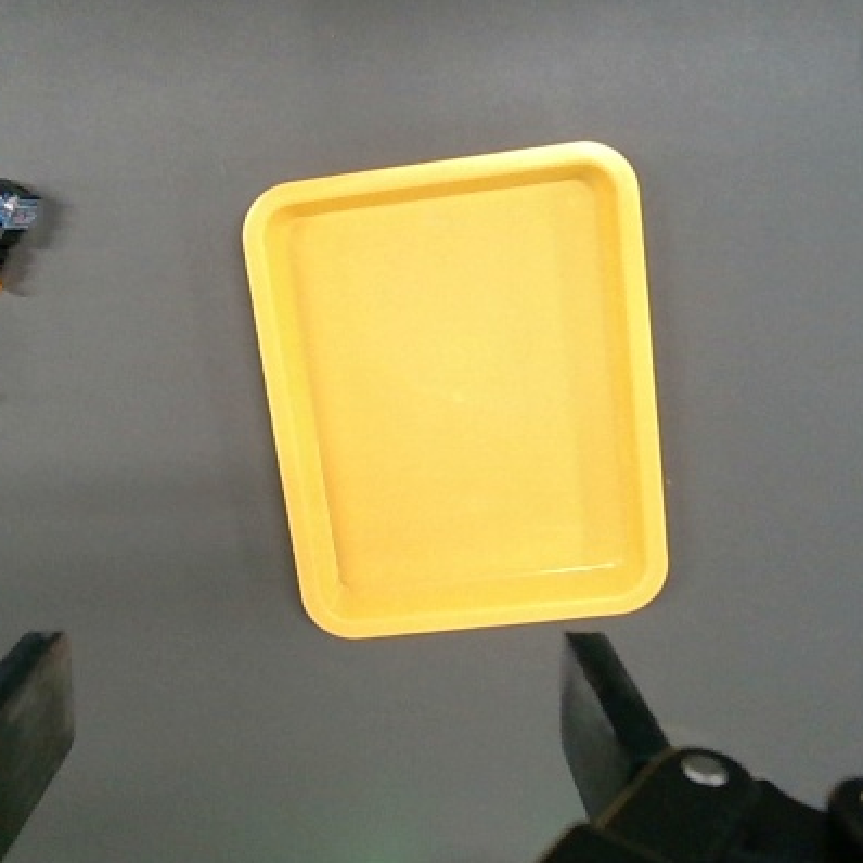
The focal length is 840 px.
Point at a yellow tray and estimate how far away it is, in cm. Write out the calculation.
Position in the image: (452, 308)
Edge pixels: (435, 163), (486, 624)
Apparent size = sqrt((486 - 435)^2 + (624 - 163)^2) = 464 px
Real size ≈ 33.2 cm
Distance from the camera = focal length * real size / apparent size = 840 * 33.2 / 464 = 60.1 cm
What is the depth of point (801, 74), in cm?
55.3
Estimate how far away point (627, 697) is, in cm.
12.4
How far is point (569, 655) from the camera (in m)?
0.141
